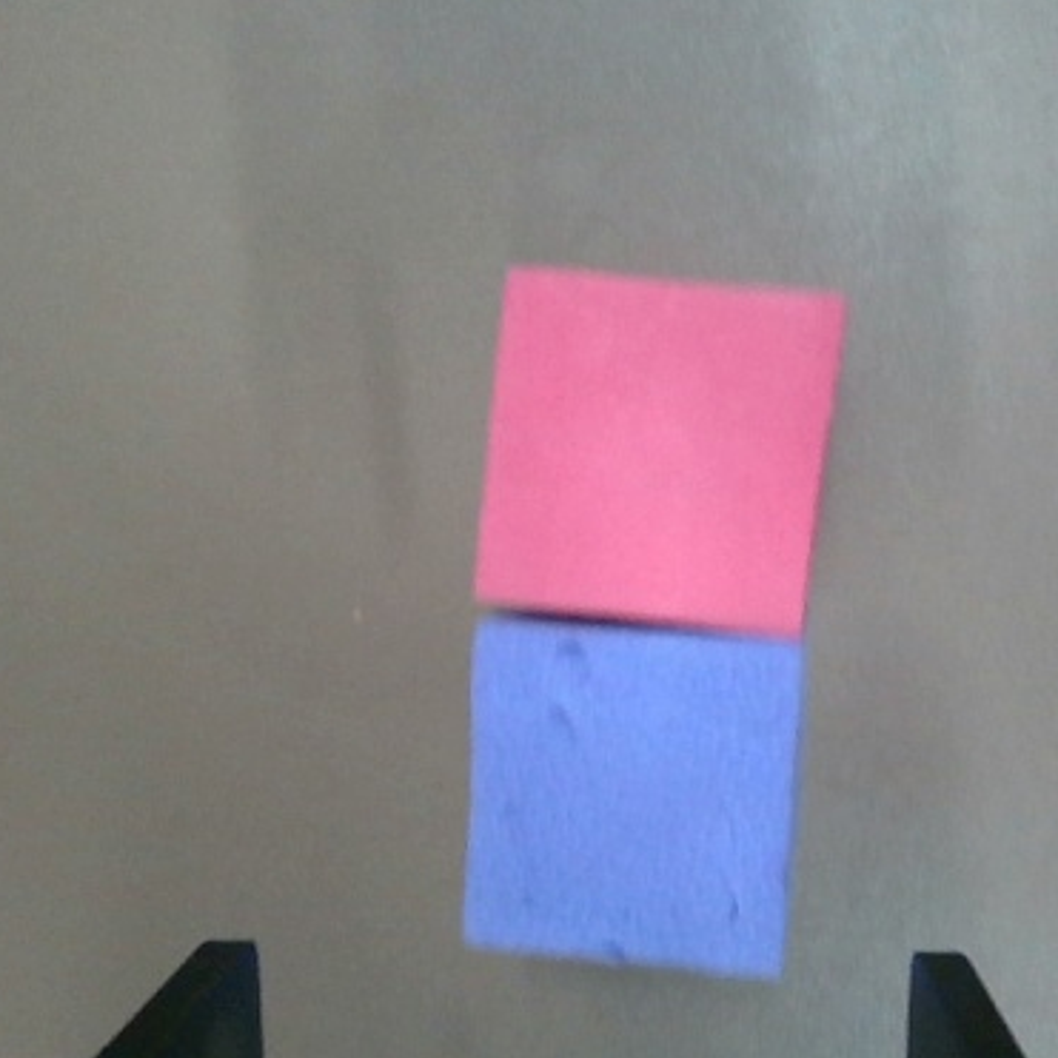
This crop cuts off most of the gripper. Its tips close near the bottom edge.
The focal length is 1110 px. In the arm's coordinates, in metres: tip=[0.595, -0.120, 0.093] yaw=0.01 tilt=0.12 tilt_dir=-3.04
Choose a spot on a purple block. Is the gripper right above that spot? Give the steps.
Purple block: pixel (631, 797)
Spot straight below the gripper: (624, 914)
Gap right in the image ~ 0.002 m
Gap up in the image ~ 0.022 m
Image right, in the arm's axes = (cos(yaw), sin(yaw)) = (cos(0.01), sin(0.01)) = (1.000, 0.010)
Image up, in the arm's axes = (-sin(yaw), cos(yaw)) = (-0.010, 1.000)
Move = gap right * image right + gap up * image up = 0.002 * (1.000, 0.010) + 0.022 * (-0.010, 1.000) = (0.002, 0.022) m
Goal = tip + move = (0.595, -0.120) + (0.002, 0.022) = (0.597, -0.098) m
Length of the move = sqrt(0.002**2 + 0.022**2) = 0.022 m
Lined up (within 0.02 m)? 0.022 >= 0.02, so no
